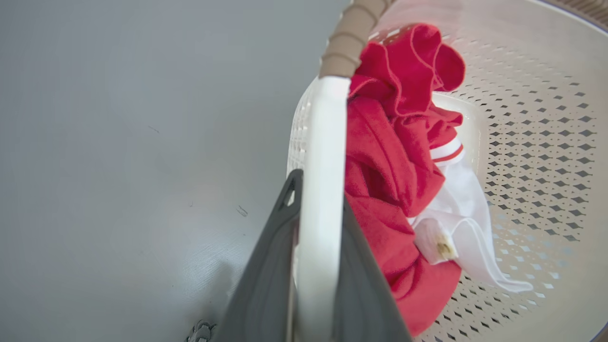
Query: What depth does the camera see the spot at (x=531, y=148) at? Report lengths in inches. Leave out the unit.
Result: 9.0
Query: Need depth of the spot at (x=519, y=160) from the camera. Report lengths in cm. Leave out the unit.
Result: 24.0
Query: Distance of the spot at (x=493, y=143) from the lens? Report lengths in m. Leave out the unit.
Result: 0.258
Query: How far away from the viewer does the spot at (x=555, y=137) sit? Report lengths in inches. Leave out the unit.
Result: 8.3
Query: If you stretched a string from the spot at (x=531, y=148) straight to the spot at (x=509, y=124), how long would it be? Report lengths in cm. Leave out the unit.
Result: 3.2
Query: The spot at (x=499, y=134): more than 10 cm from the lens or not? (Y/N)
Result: Y
